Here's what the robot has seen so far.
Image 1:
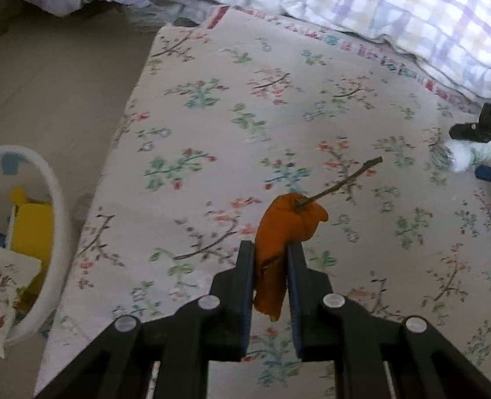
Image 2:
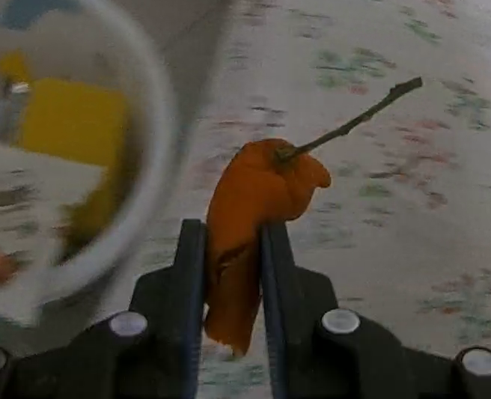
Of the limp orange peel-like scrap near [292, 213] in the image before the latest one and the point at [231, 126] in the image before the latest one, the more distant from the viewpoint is the point at [231, 126] in the image before the latest one.
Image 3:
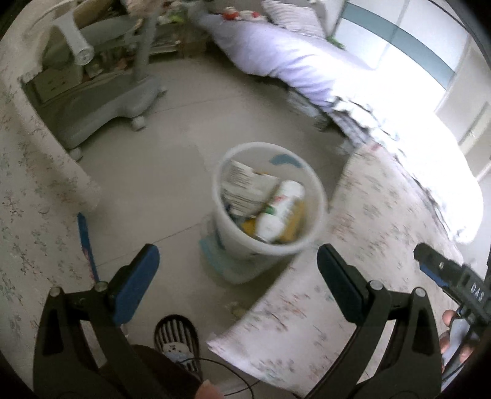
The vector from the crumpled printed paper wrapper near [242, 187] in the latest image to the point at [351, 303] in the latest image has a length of 22 cm.
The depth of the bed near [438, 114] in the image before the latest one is 25 cm.
